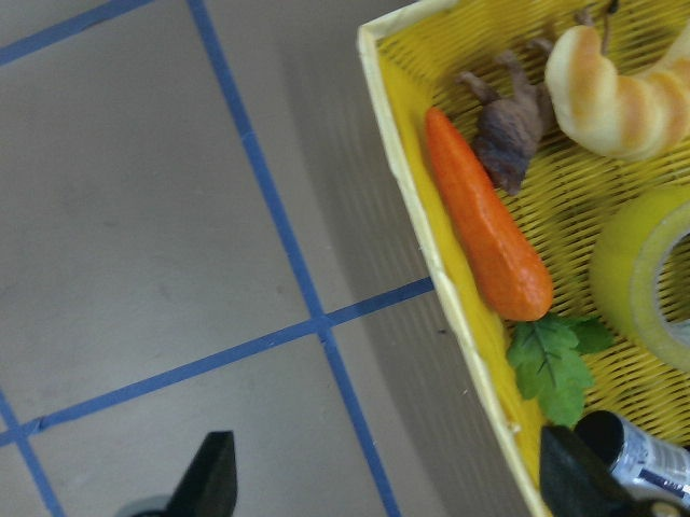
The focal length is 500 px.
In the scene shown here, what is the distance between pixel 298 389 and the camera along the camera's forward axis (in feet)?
1.170

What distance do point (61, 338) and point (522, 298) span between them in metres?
0.310

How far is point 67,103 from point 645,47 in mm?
371

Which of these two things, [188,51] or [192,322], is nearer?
[188,51]

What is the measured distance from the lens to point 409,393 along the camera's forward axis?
1.171 ft

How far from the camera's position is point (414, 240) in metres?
0.338

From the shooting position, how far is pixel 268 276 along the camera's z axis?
34.2cm

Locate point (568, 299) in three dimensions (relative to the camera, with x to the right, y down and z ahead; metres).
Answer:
(0.152, 0.028, 0.344)

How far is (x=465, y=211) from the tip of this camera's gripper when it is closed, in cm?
17.2

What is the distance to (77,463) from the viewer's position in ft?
1.203

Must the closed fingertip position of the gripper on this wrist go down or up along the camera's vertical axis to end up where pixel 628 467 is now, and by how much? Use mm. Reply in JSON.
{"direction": "down", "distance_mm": 69}

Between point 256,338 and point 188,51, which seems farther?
point 256,338

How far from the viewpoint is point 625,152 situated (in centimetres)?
28.6

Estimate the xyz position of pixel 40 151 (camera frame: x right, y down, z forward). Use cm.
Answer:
(-20.1, -7.0, 32.8)

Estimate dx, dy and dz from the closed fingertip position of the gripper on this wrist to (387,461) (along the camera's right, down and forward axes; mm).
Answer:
(18, 91, 206)

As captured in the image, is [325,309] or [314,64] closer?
[314,64]

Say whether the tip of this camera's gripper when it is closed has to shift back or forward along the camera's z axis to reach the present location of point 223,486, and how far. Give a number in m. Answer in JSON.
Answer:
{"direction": "back", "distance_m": 0.028}

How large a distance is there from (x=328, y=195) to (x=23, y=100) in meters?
0.206

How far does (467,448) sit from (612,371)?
116 mm

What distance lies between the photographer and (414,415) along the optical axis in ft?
1.181

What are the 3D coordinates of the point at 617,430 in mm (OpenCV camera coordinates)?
(169, 108, 314)

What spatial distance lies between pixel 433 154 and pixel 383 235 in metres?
0.069

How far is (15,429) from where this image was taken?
0.362 m

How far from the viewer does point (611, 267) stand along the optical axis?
12.26 inches

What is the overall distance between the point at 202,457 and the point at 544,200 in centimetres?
27.9
